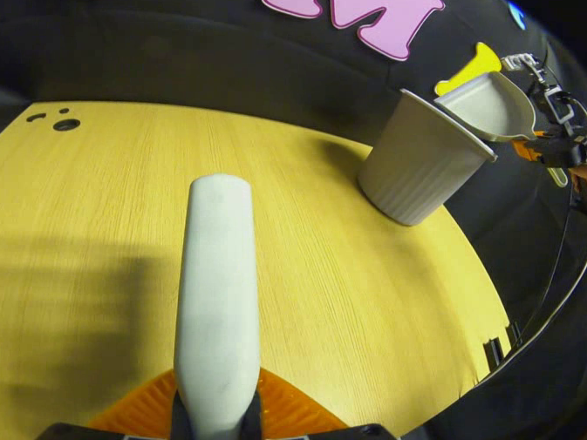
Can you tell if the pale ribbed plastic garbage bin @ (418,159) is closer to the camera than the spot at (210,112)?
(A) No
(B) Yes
B
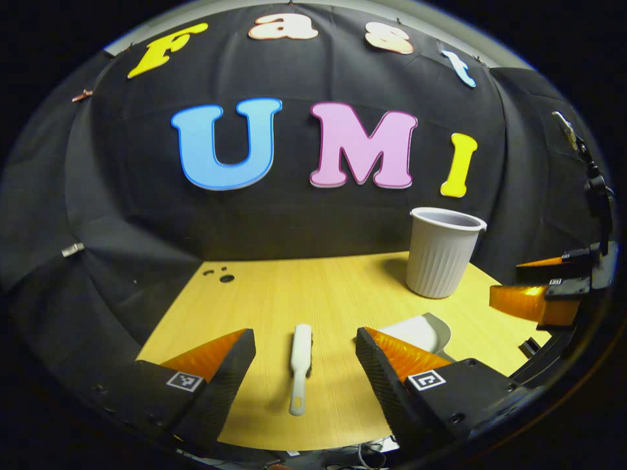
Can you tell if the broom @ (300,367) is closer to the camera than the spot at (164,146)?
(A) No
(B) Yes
B
